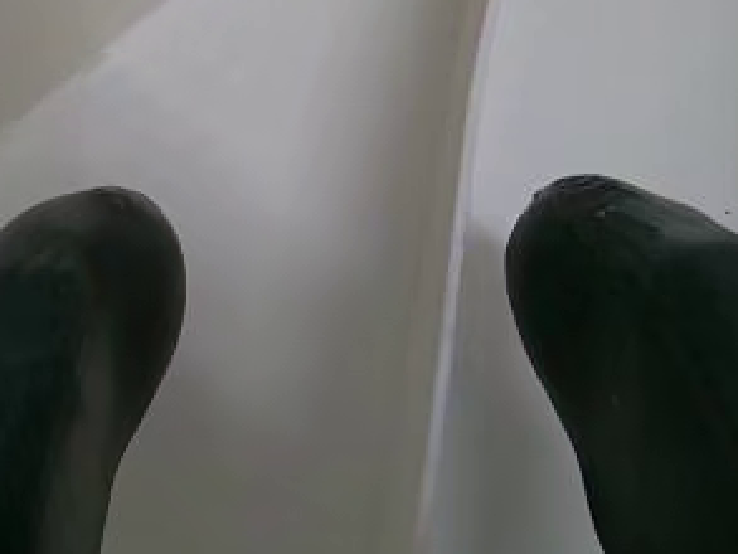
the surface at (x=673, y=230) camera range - 0.083 m.
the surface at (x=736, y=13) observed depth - 0.151 m.
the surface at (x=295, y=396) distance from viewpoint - 0.121 m.
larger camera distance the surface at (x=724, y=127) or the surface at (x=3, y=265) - The surface at (x=724, y=127).
